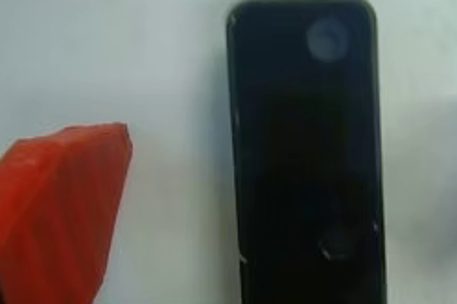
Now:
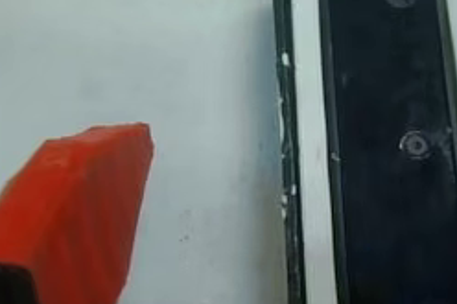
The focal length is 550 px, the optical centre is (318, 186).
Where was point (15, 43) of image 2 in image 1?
out of view
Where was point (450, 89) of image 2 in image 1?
moved
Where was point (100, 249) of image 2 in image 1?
on the gripper
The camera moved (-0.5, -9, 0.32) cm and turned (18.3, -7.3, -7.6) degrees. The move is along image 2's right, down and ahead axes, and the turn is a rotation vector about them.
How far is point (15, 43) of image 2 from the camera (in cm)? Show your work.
Match in image 1: out of view, so can't triangulate
Depth by eye ≈ 16.0 cm
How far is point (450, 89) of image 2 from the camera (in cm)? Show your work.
Match in image 1: it moved, so can't triangulate
Depth by eye ≈ 12.0 cm
